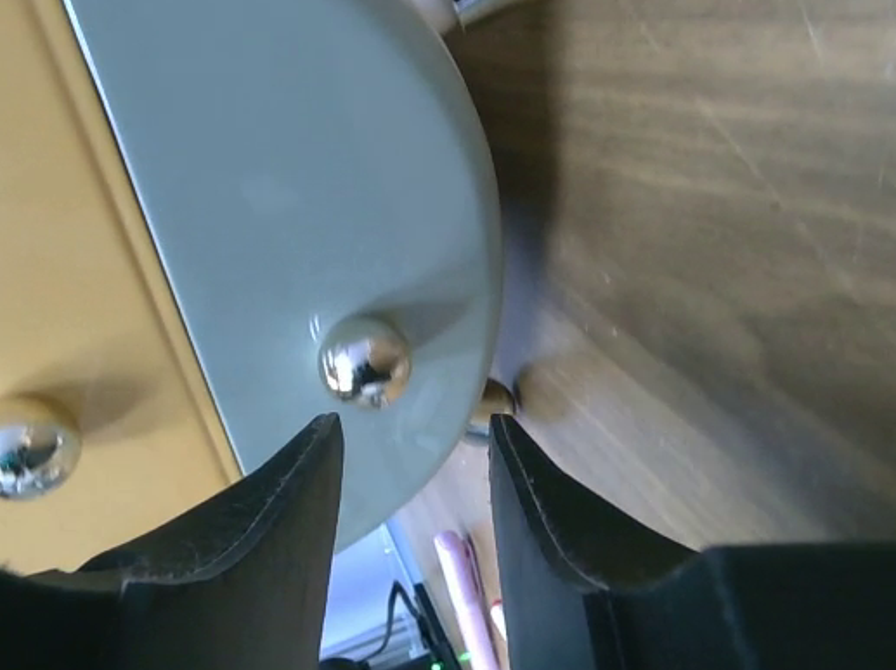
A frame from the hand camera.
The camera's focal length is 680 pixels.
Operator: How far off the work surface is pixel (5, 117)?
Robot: It's 11.0 cm up.
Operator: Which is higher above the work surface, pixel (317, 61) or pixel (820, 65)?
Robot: It's pixel (317, 61).
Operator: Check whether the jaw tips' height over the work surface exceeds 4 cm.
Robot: yep
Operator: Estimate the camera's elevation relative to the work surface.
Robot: The camera is at 8.0 cm.
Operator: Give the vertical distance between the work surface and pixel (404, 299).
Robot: It's 4.9 cm up.
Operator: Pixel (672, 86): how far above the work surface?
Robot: It's 0.0 cm up.
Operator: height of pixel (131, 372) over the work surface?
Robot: Its height is 10.9 cm.
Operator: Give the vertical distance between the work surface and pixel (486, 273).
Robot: It's 3.0 cm up.
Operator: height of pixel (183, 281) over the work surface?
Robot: Its height is 9.3 cm.
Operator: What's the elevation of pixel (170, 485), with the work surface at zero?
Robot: It's 11.2 cm up.
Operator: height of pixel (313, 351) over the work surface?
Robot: It's 7.1 cm up.
